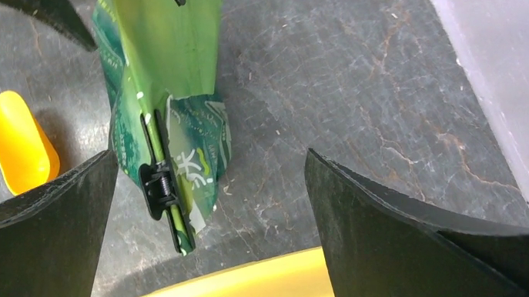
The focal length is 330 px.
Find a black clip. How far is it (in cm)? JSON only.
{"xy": [160, 187], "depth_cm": 21.3}
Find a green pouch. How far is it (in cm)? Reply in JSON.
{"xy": [155, 35], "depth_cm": 23.8}
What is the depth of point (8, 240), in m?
0.070
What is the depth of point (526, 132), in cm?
37.7
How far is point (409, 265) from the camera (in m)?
0.071
